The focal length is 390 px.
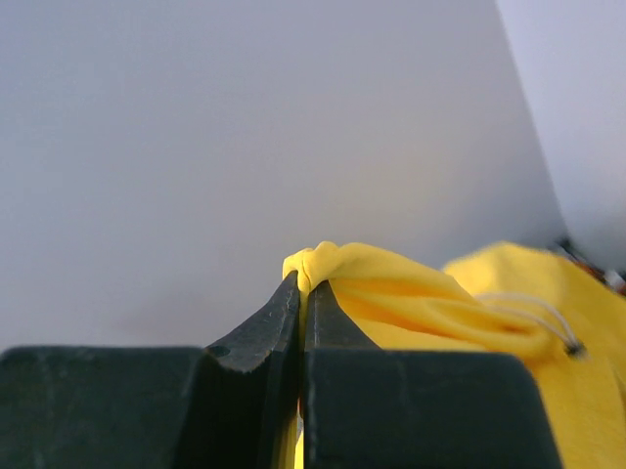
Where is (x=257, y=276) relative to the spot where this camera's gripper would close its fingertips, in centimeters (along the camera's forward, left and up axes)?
(49.1, 10.0, -5.4)

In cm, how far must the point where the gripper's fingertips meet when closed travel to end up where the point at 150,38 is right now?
37.5

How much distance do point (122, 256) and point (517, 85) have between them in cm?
59.2

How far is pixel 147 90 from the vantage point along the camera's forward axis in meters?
0.425

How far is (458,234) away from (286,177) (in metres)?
0.318

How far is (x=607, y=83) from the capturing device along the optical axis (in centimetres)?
35.3

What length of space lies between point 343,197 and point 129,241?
313mm

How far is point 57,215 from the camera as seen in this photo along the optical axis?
1.589 feet

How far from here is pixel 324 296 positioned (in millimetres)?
112

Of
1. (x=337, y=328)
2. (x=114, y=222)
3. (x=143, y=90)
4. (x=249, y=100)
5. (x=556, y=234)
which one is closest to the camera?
(x=337, y=328)

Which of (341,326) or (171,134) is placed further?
(171,134)

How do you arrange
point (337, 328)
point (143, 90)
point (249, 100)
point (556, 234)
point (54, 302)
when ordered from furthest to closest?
point (556, 234), point (54, 302), point (249, 100), point (143, 90), point (337, 328)

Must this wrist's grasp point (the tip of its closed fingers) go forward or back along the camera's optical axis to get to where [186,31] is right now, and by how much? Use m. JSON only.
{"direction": "forward", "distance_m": 0.254}

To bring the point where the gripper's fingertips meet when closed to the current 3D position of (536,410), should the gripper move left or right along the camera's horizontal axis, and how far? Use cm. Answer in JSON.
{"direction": "right", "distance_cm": 2.3}

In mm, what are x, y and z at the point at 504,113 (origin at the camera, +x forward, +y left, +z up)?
(520, -250, 162)

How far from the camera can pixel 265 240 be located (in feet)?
1.967

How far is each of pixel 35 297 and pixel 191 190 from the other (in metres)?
0.294

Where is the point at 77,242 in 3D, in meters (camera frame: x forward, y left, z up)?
(0.518, 0.331, -0.014)

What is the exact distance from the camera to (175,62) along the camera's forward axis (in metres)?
0.417

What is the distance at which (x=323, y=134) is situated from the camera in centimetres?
50.5

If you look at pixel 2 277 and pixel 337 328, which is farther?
pixel 2 277

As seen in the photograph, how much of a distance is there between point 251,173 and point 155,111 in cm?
14.0

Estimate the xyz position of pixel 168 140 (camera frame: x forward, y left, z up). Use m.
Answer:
(0.466, 0.185, 0.113)

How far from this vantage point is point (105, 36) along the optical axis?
38.4 cm

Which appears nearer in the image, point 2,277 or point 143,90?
point 143,90

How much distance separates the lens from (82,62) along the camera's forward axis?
15.33 inches

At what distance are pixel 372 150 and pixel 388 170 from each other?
4.3 cm
